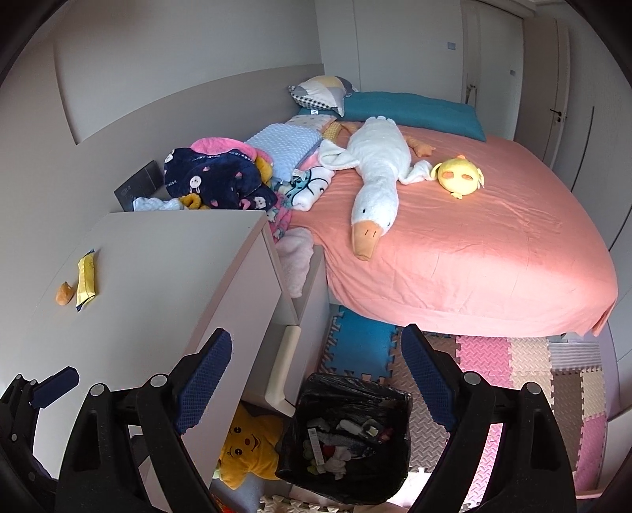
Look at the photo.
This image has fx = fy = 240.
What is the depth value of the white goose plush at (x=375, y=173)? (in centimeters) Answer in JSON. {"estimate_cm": 76.5}
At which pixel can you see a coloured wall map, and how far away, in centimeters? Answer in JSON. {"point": null, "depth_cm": null}
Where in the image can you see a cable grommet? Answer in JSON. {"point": null}
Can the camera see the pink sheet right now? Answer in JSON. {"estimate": true}
